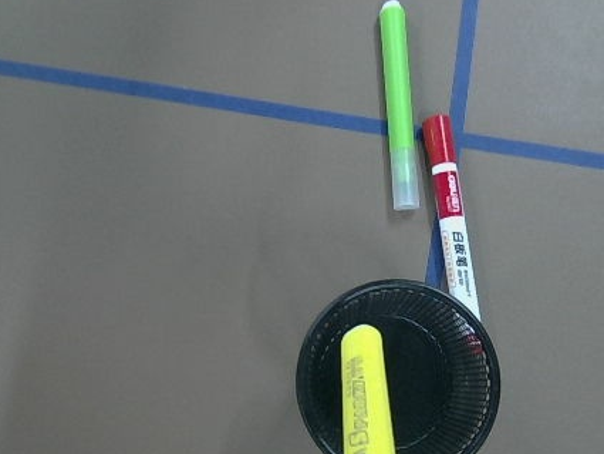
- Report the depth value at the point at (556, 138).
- Its depth is about 40.8 cm.
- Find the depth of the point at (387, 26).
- Maybe 41.8 cm.
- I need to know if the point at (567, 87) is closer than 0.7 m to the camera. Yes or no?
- yes
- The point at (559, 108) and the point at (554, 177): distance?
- approx 4.5 cm
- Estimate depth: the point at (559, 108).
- That's 41.2 cm.
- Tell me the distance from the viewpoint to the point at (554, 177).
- The depth is 40.3 cm.
